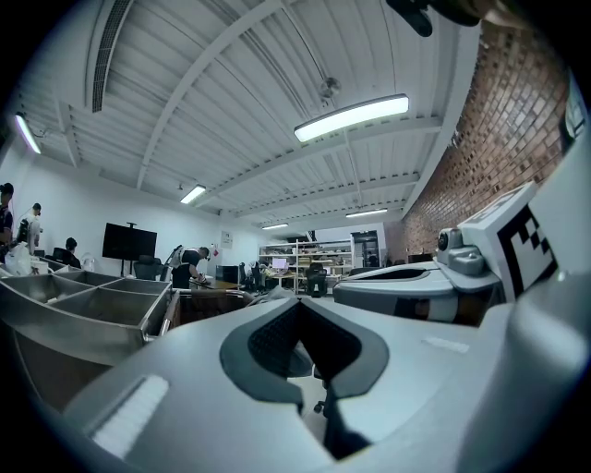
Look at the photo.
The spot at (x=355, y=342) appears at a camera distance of 2.1 in.
